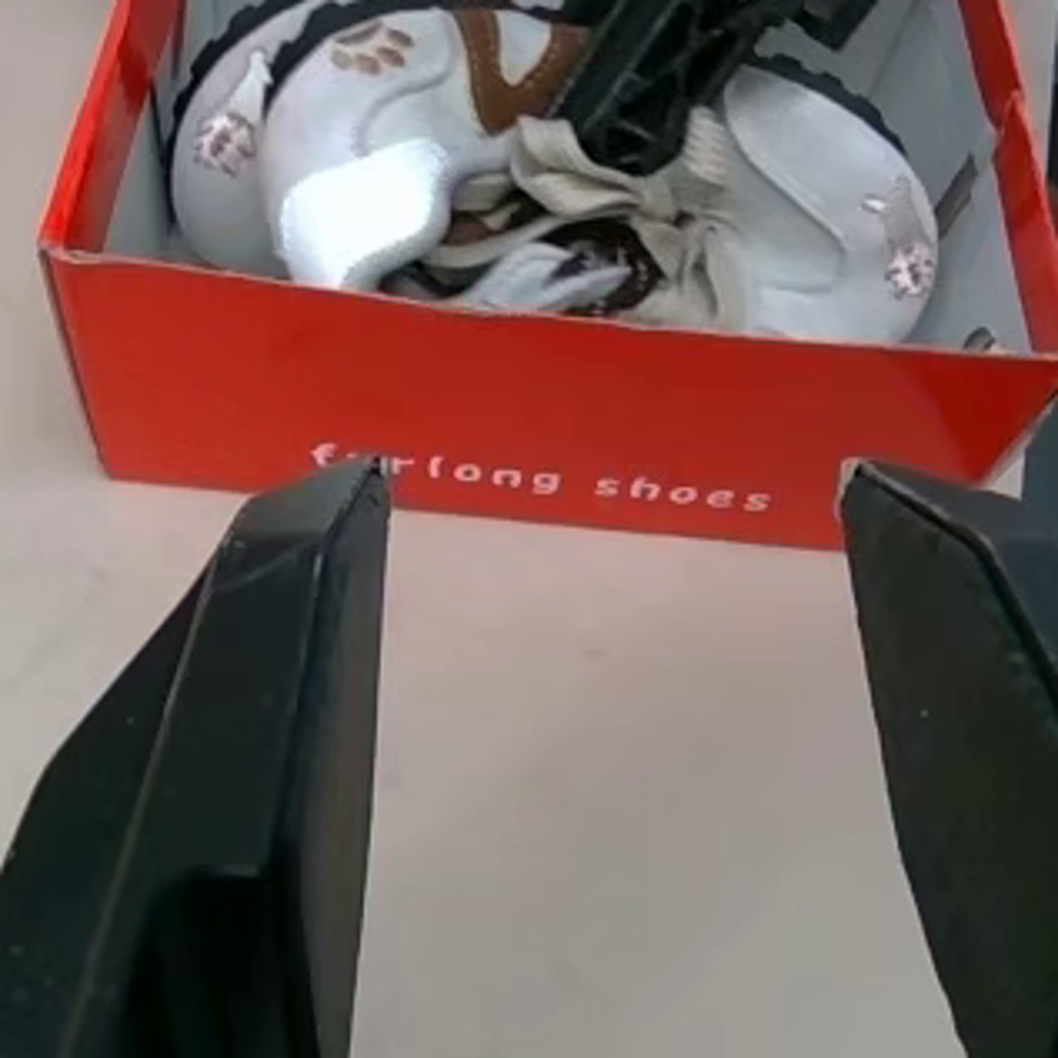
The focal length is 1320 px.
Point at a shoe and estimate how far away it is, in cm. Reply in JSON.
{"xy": [789, 221], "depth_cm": 28.6}
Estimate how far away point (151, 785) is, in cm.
6.4
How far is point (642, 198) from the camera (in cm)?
28.0
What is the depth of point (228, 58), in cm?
29.5
